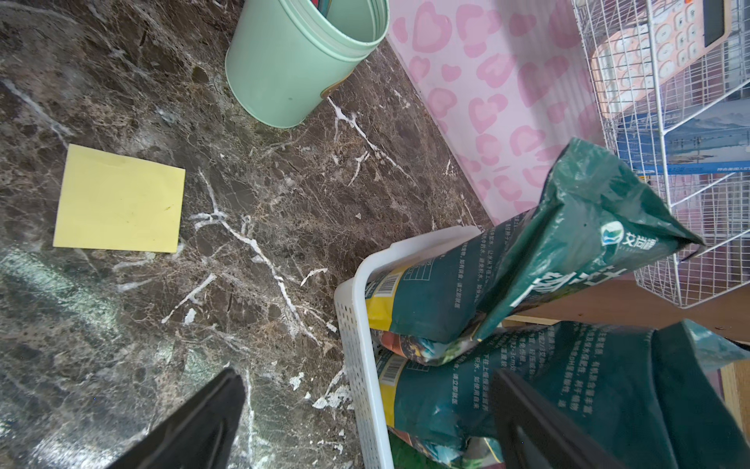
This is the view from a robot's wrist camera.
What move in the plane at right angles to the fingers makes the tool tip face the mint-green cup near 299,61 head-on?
2.3 inches left and 4.3 inches up
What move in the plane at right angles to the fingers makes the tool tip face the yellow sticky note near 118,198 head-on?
8.4 inches left and 0.5 inches up
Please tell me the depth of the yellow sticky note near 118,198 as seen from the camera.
8.9 inches
